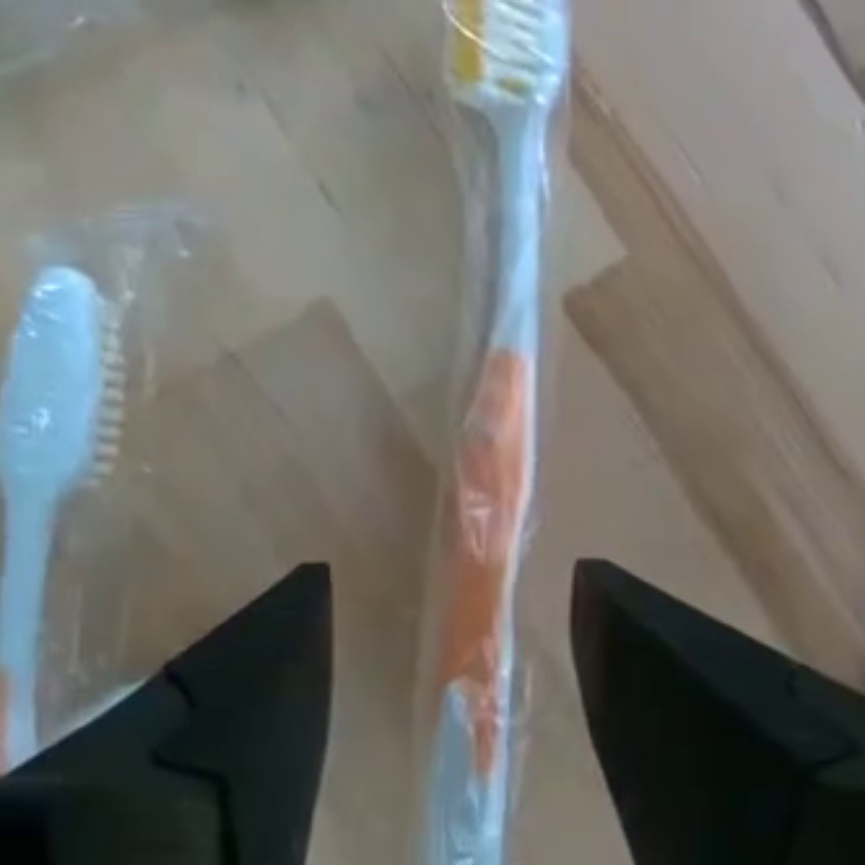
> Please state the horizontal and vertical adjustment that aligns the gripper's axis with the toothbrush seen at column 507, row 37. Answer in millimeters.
6 to the right, then 71 up
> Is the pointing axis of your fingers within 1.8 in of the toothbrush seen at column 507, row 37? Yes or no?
no
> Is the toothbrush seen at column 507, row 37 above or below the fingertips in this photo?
above
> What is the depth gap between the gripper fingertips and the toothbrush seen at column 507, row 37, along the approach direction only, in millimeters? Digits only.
40
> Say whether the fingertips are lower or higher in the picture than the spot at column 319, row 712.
higher
